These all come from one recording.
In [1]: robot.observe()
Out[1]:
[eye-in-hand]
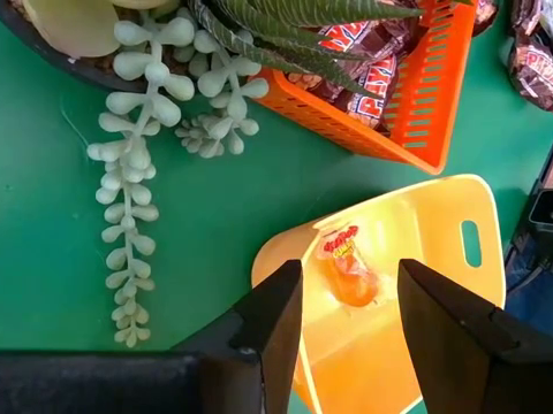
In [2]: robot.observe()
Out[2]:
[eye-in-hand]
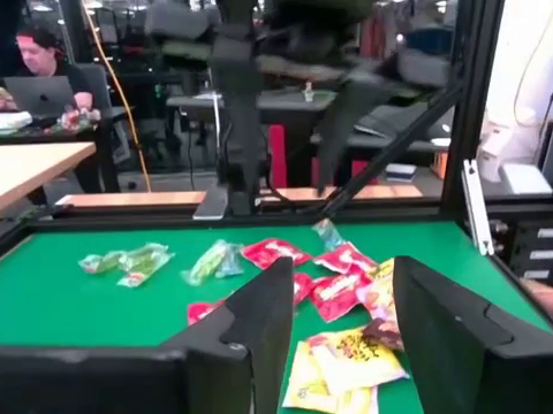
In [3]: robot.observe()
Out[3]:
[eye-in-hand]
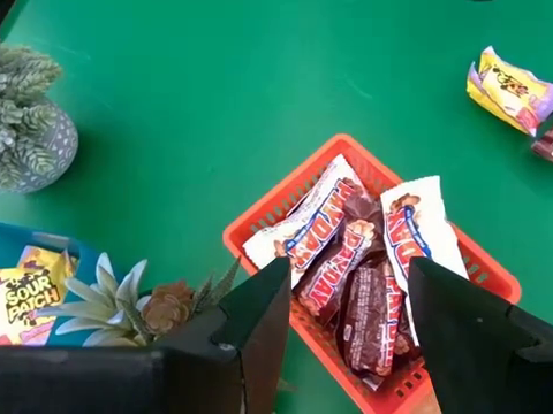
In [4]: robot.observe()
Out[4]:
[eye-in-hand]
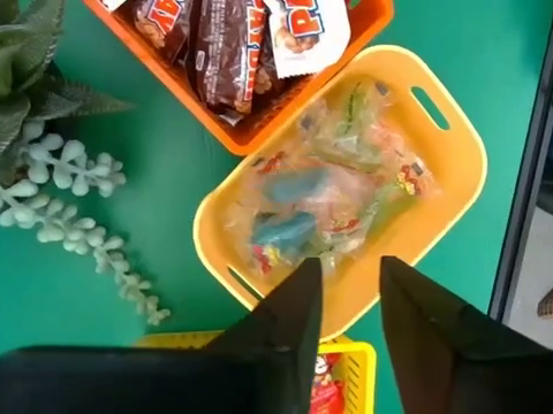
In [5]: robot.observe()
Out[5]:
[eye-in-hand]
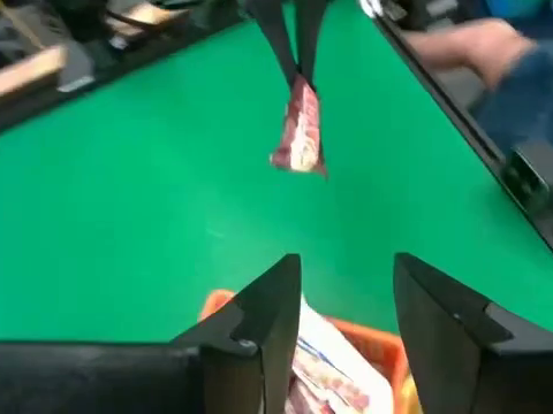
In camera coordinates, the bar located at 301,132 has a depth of 0.260 m.
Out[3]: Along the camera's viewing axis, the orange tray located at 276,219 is 0.268 m out.
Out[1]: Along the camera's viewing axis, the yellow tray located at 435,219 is 0.254 m out.
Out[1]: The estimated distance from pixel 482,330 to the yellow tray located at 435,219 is 0.208 m.
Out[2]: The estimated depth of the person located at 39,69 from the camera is 2.178 m.
